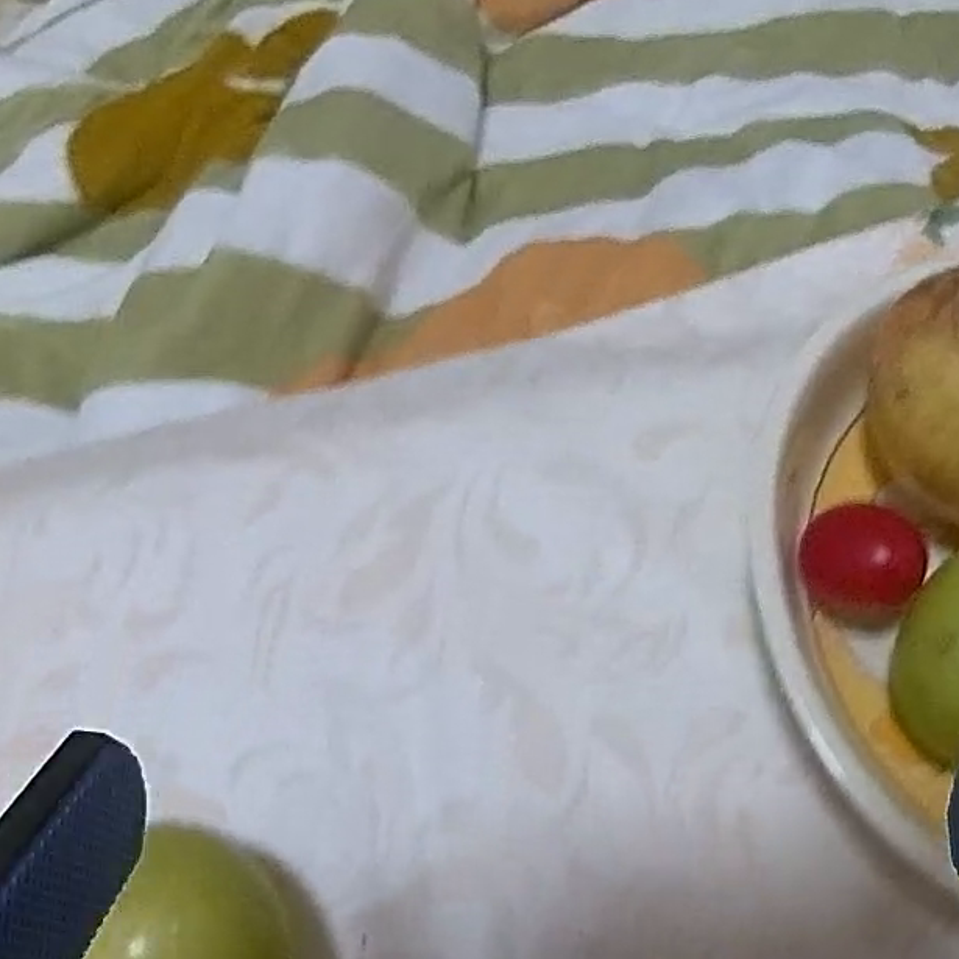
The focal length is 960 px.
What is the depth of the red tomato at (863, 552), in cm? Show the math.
Physical span: about 2.9 cm
Endpoints: (841, 621), (880, 504)
Span in pixels = sqrt((880 - 841)^2 + (621 - 504)^2) = 123 px
Depth = focal length * physical span / span in pixels = 960 * 2.9 / 123 = 22.6 cm
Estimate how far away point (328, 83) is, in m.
0.55
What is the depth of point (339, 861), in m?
0.21
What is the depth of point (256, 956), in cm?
16.5
